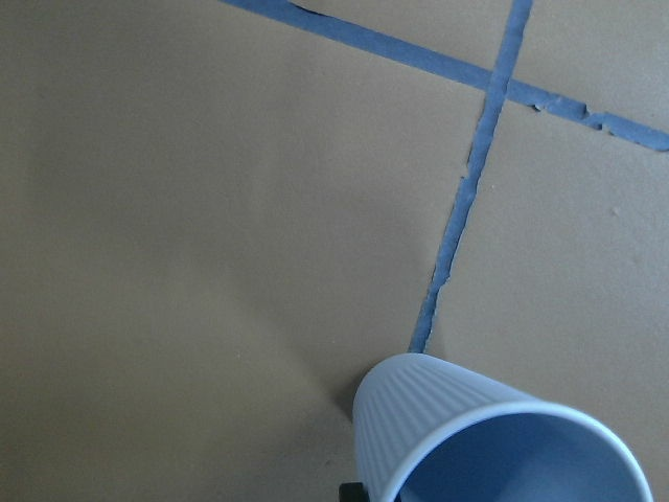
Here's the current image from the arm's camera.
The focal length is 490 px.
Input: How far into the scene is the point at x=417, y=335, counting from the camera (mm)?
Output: 244 mm
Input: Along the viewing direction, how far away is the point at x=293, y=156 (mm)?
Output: 226 mm
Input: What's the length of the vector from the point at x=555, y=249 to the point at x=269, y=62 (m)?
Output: 0.17 m
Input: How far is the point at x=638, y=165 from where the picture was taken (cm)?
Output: 25 cm
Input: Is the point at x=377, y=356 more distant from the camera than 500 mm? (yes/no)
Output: no
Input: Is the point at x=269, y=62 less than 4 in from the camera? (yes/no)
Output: no
